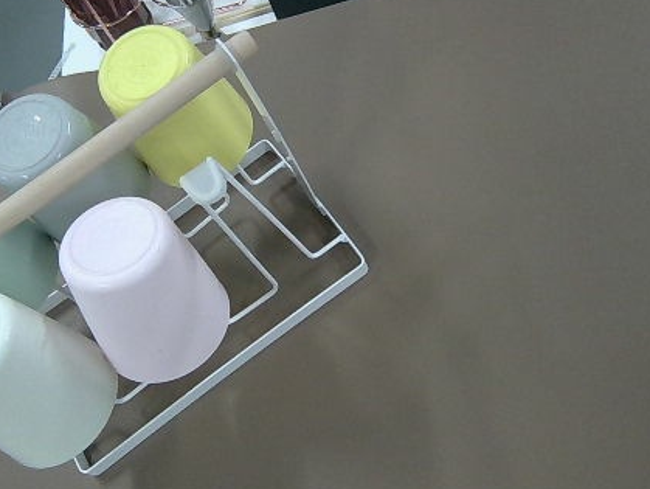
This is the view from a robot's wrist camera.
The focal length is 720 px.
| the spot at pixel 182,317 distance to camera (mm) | 365 |
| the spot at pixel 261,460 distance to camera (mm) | 447 |
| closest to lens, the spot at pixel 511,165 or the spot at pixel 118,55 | spot at pixel 118,55 |
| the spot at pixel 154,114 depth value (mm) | 355 |
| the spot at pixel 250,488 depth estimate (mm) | 441 |
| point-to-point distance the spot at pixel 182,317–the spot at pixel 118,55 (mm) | 148 |
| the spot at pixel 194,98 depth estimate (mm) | 394 |
